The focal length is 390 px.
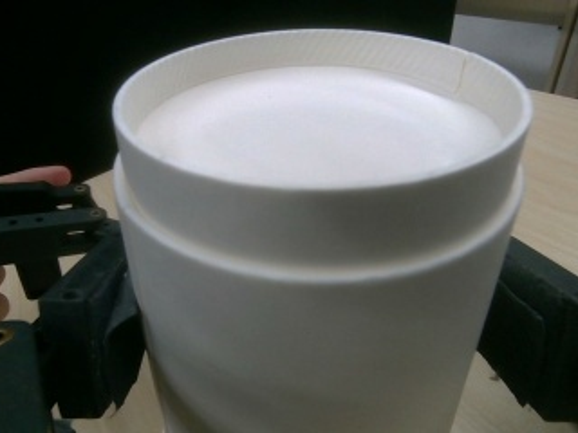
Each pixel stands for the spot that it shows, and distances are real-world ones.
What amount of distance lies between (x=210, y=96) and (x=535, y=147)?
398mm

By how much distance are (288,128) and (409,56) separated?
3.1 cm

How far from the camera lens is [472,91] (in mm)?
73

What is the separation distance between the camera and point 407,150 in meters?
0.065

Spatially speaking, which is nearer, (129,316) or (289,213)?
(289,213)

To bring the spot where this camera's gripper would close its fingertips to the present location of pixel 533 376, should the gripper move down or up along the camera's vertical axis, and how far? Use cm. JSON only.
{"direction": "down", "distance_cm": 2.2}

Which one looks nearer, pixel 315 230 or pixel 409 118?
pixel 315 230

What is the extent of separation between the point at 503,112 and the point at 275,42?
0.047m

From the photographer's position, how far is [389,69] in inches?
3.27

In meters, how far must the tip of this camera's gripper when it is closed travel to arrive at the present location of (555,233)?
0.261

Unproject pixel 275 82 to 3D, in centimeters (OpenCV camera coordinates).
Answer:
(-0.3, -2.8, 8.2)

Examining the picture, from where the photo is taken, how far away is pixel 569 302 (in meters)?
0.066

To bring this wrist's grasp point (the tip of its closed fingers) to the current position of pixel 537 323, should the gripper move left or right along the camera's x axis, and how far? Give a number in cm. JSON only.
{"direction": "right", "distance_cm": 4.1}

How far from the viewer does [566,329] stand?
2.63 inches

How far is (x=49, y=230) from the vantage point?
6.30 inches

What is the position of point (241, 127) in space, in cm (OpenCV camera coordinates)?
(-0.9, -1.6, 7.0)

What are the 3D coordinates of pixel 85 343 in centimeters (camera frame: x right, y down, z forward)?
(-3.3, 2.1, 6.2)

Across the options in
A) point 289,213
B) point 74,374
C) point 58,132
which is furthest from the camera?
point 58,132

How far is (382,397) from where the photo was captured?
6.0 centimetres

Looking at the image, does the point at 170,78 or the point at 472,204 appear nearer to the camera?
the point at 472,204

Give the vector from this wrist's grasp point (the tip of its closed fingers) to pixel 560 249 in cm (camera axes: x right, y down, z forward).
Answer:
(18.4, 1.7, 16.7)

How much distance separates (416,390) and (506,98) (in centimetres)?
4.9

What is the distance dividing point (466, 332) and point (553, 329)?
18 millimetres

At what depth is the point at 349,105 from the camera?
0.247 feet

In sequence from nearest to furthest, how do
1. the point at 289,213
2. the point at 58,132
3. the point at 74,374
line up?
the point at 289,213
the point at 74,374
the point at 58,132

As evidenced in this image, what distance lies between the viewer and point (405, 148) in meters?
0.065
